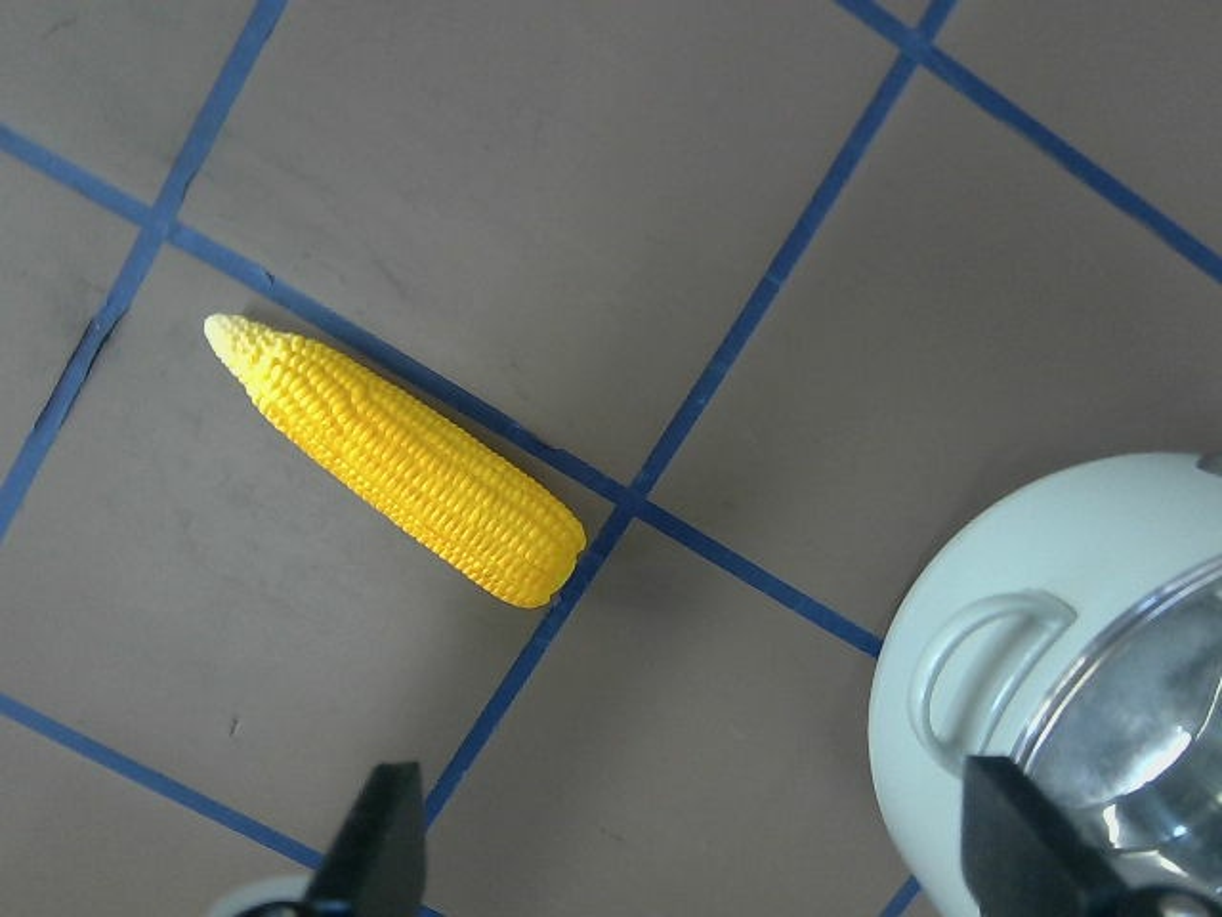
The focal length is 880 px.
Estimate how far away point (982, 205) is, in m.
0.400
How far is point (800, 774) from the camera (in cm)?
45.0
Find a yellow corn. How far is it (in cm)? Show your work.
Location: (472, 507)
Edge pixels: (210, 318), (566, 575)
Apparent span = sqrt((566 - 210)**2 + (575 - 318)**2) = 439 px
True span ~ 18.2 cm
Distance = focal length * true span / apparent span = 880 * 18.2 / 439 = 36.5 cm
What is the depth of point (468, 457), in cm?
37.1
